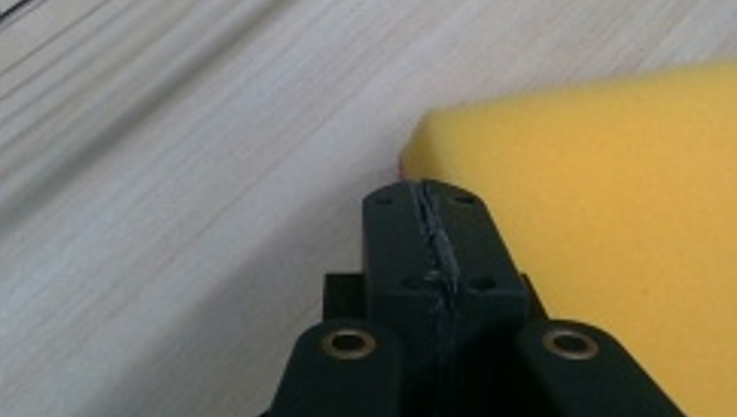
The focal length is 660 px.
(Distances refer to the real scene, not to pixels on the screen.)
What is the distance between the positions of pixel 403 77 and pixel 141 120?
56 mm

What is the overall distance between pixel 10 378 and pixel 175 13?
80 millimetres

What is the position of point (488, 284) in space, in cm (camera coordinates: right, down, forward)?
(1.4, 0.9, 7.9)

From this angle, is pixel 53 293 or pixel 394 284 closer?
pixel 394 284

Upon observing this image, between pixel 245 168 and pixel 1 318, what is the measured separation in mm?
52

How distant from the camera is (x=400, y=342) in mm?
72

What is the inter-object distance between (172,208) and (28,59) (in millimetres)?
45

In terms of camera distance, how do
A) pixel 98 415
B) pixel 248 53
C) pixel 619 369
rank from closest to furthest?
1. pixel 619 369
2. pixel 98 415
3. pixel 248 53

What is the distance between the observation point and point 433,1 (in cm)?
15.2

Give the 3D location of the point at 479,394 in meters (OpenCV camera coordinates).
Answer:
(0.013, 0.022, 0.079)

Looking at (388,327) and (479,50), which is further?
(479,50)

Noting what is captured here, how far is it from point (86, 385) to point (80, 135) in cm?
4.9

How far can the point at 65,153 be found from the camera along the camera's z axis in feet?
0.424

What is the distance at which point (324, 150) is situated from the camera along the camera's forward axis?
0.448ft

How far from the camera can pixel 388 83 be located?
0.471ft

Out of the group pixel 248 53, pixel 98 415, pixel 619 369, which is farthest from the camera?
pixel 248 53

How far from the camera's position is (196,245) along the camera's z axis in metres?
0.127

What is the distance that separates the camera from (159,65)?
138 mm

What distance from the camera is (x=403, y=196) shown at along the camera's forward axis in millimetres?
101

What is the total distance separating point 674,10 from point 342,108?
0.087m

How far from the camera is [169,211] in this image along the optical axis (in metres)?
0.128

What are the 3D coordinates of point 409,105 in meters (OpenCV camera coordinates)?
(0.009, -0.022, 0.143)

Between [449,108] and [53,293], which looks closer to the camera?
[53,293]
